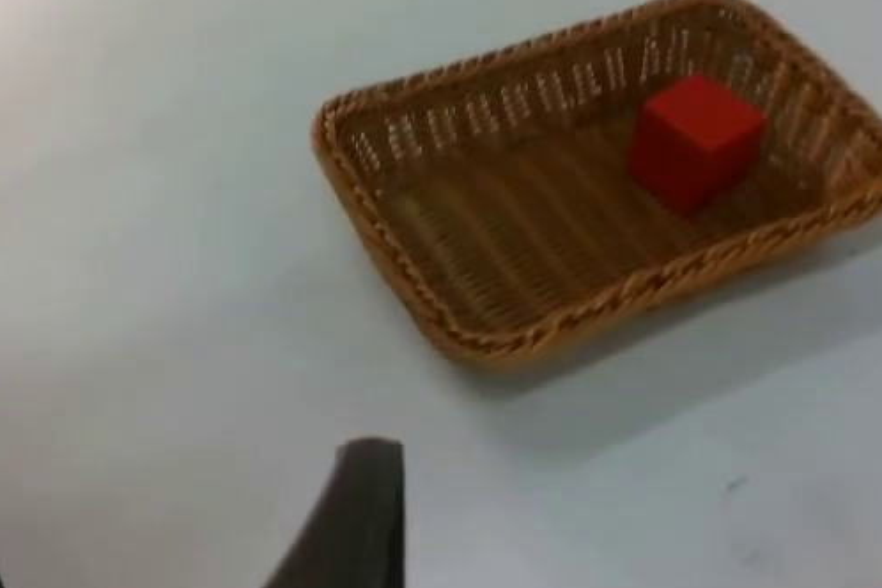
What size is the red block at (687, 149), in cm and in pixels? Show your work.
True size ≈ 6.8 cm
Edges: (656, 193), (728, 93)
Apparent size = √((728 − 656)² + (193 − 93)²) = 123 px
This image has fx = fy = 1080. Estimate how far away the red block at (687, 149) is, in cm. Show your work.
Depth = focal length × true size ÷ apparent size = 1080 × 6.8 ÷ 123 = 59.7 cm
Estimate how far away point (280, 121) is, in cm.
68.4
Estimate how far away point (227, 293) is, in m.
0.588
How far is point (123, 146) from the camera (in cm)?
66.5
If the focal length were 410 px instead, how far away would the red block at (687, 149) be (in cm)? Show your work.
Depth = focal length × true size ÷ apparent size = 410 × 6.8 ÷ 123 = 22.7 cm
